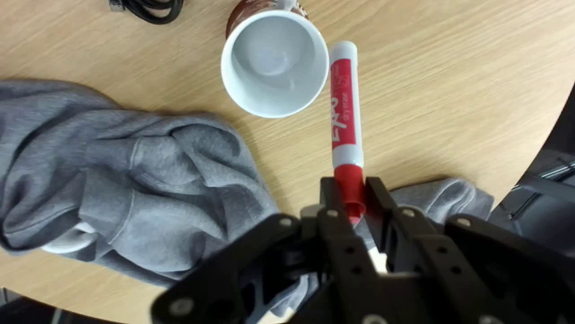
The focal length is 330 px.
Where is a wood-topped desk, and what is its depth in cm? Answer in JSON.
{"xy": [471, 89], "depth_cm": 41.9}
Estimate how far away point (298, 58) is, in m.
0.357
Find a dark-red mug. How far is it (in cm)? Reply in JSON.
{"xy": [279, 89], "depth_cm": 34.3}
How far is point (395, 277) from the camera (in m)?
0.095
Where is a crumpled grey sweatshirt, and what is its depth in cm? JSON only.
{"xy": [170, 203], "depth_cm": 36.9}
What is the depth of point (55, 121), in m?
0.327
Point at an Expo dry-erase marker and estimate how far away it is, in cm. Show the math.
Location: (346, 135)
Edges: (331, 133), (360, 132)
Span in the image = √((360 − 331)² + (133 − 132)²) = 29 px
Physical span ≈ 1.5 cm
Distance from the camera = focal length × physical span / span in the image = 330 × 1.5 / 29 = 17.1 cm
